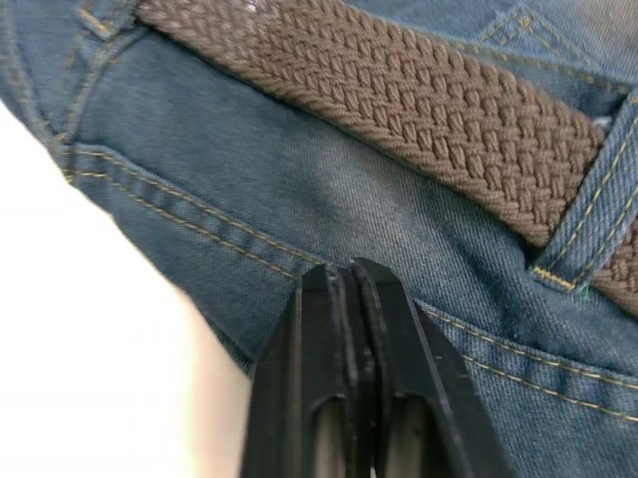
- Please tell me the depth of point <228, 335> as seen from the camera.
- 10.4 centimeters
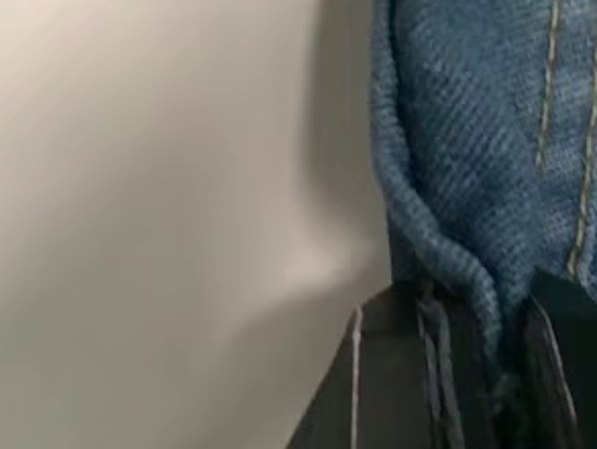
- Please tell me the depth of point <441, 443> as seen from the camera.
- 6.3 centimeters
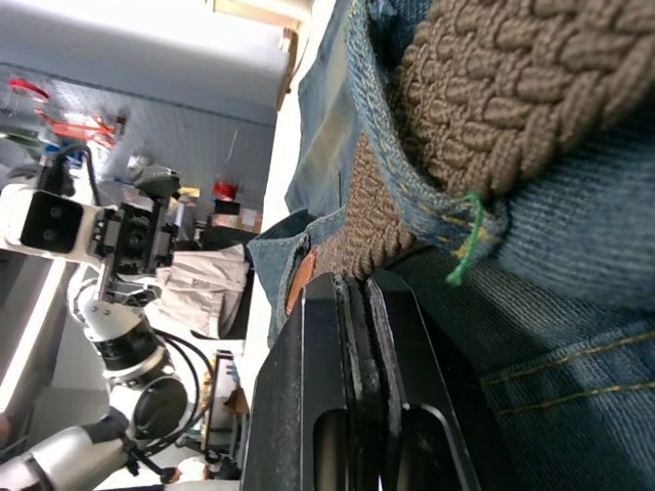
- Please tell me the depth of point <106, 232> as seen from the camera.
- 28.2 centimeters
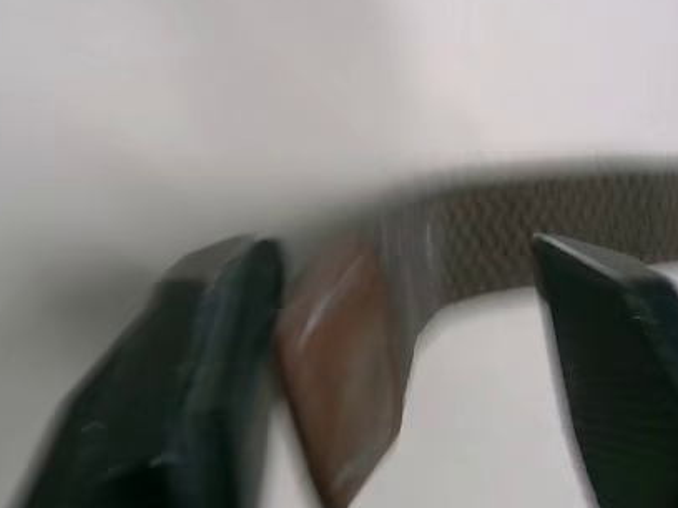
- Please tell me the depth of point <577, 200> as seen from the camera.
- 14.0 centimeters
